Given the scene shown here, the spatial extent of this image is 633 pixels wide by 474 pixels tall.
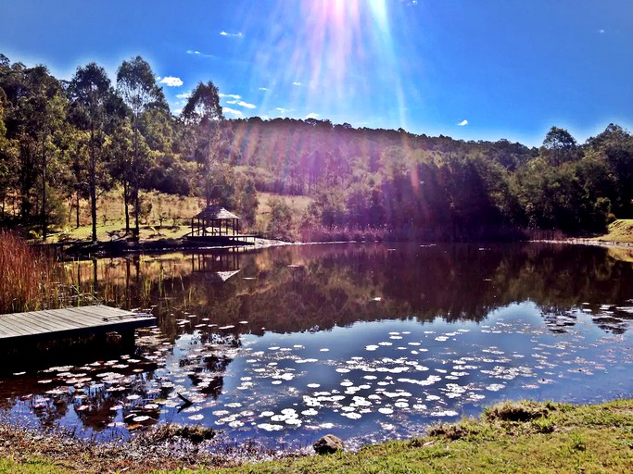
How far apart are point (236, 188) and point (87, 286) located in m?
35.4

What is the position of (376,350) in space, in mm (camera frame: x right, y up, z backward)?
(1303, -2456, -10578)

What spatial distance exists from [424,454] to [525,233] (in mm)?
53199

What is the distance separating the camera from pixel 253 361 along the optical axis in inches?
387

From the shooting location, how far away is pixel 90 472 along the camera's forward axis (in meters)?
5.09

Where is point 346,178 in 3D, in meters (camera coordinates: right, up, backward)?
(4.61, 9.16, -76.06)

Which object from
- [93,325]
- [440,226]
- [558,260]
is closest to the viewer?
[93,325]

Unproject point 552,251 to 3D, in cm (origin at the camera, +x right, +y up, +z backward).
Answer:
(1870, -114, -3869)

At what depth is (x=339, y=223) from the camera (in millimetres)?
53125

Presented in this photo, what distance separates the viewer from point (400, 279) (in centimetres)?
2212

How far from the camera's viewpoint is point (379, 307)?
15.7 metres

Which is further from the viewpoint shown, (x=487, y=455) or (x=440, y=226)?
(x=440, y=226)

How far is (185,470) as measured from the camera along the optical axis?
15.9 ft

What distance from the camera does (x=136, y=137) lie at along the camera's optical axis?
41.3m

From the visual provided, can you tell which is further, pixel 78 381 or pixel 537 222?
pixel 537 222

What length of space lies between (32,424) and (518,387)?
7.41 metres

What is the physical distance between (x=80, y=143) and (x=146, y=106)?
663cm

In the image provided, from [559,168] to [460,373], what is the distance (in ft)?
202

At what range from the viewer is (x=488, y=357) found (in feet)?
32.8

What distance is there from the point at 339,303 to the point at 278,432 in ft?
34.1

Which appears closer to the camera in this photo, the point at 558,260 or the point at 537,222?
the point at 558,260

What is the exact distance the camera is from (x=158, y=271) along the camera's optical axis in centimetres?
2409

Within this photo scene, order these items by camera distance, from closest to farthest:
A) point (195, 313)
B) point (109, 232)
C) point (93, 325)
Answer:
point (93, 325) → point (195, 313) → point (109, 232)
